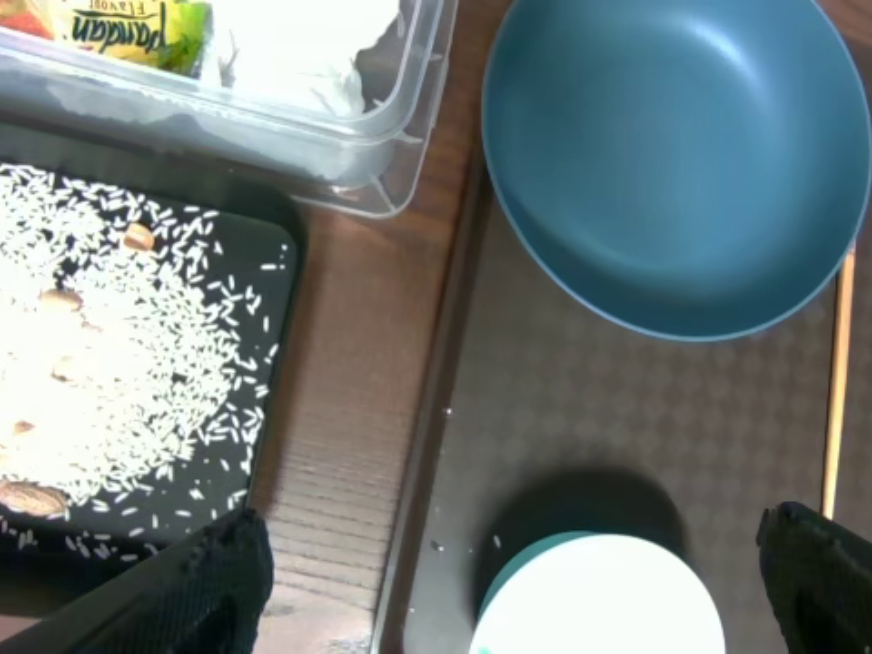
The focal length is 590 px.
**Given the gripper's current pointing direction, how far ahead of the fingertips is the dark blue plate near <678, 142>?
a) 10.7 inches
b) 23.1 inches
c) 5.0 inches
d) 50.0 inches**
a) 10.7 inches

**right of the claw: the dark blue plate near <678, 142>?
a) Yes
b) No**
a) Yes

